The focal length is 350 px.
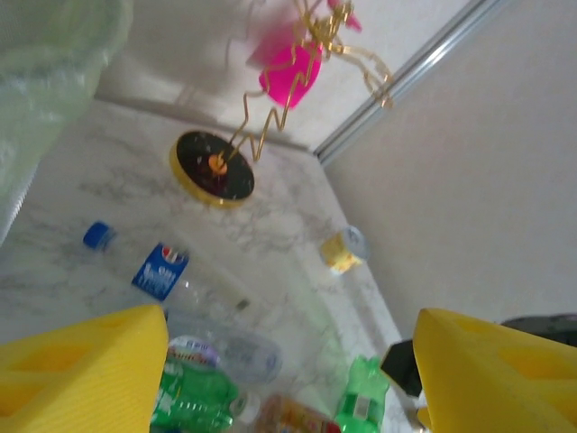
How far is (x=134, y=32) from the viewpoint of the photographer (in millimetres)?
492

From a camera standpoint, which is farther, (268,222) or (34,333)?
(268,222)

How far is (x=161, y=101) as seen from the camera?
2.021 feet

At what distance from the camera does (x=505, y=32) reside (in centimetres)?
65.6

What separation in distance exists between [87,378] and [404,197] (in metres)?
0.790

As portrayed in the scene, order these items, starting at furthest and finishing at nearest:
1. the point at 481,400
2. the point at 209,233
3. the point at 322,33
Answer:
the point at 209,233, the point at 322,33, the point at 481,400

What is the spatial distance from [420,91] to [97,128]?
643 millimetres

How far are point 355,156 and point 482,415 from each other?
0.858 metres

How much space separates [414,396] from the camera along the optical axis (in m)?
0.374

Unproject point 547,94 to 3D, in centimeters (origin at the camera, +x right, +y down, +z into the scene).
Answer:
(45.2, -20.9, 60.6)

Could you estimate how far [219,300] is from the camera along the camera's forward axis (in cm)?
48.3

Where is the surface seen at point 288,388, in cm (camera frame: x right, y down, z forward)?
(0.2, 23.6, 47.9)

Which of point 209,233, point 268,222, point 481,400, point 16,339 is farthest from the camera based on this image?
point 268,222

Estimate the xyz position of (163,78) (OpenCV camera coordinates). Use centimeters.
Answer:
(-20.4, -22.4, 57.8)

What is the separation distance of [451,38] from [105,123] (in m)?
0.661

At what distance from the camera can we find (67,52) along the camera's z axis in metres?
0.163

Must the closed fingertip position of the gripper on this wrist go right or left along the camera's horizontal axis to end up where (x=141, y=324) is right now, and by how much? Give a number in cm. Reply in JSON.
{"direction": "left", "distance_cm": 3.5}

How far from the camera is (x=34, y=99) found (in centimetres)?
14.4

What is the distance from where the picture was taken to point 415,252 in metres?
0.766

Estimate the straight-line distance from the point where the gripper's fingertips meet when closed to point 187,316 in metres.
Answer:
0.325

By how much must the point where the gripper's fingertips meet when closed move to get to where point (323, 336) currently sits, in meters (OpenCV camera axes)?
(0.058, 0.167, 0.479)

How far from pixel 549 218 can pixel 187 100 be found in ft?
2.179

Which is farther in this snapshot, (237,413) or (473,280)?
(473,280)

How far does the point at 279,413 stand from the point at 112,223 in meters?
0.305

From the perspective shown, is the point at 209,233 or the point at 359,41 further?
the point at 359,41

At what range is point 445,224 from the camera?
2.368 ft

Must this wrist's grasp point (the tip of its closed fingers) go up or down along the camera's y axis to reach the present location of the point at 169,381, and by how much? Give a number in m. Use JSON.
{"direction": "down", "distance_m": 0.126}
